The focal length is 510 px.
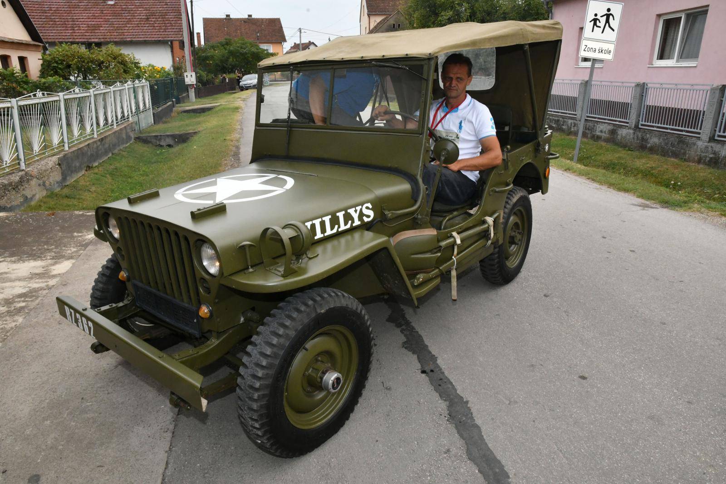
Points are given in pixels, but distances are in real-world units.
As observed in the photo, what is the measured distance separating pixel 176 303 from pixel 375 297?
1974mm

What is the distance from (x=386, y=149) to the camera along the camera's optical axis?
10.9 feet

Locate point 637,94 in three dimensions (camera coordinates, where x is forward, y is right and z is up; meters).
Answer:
(10.80, 5.83, 3.14)

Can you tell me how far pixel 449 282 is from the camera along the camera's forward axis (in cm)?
462

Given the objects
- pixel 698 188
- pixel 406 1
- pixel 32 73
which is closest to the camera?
pixel 698 188

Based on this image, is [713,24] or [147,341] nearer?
[147,341]

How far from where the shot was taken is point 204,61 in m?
41.9

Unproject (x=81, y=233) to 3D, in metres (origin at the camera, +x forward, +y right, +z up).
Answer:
(5.91, -3.27, 0.10)

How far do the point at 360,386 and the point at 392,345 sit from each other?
31.4 inches

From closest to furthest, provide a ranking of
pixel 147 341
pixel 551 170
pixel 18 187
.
pixel 147 341, pixel 18 187, pixel 551 170

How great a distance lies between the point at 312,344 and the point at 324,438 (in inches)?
20.6

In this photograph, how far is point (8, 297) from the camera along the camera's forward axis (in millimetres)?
4297

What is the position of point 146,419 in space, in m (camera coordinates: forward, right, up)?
(2.87, -1.22, -1.00)

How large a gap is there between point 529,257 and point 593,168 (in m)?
5.90

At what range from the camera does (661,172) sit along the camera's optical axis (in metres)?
9.07

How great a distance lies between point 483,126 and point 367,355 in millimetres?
1925

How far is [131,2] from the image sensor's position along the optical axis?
31.0 meters

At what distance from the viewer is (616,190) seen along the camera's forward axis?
320 inches

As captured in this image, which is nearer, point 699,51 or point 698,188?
point 698,188

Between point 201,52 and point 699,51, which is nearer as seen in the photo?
point 699,51

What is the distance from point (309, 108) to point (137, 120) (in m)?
12.8

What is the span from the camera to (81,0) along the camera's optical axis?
30531mm

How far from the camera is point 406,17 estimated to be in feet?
92.5
